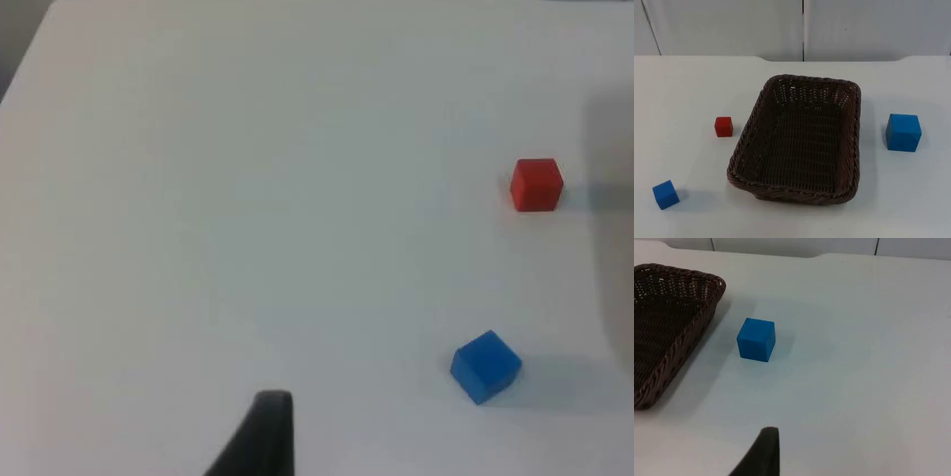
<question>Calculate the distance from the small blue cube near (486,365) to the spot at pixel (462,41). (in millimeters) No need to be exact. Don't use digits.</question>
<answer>Three hundred eighty-two millimetres</answer>
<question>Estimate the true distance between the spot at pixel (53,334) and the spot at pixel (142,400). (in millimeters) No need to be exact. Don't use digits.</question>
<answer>Eighty-five millimetres</answer>
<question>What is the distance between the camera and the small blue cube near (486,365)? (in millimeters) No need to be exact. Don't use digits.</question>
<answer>Four hundred eighteen millimetres</answer>
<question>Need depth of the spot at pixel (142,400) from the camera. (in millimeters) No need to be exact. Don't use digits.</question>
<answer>Four hundred thirty-six millimetres</answer>
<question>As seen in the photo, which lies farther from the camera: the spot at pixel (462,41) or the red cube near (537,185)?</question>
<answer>The spot at pixel (462,41)</answer>
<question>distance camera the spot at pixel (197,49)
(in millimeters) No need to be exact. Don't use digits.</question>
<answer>Six hundred eighty-four millimetres</answer>
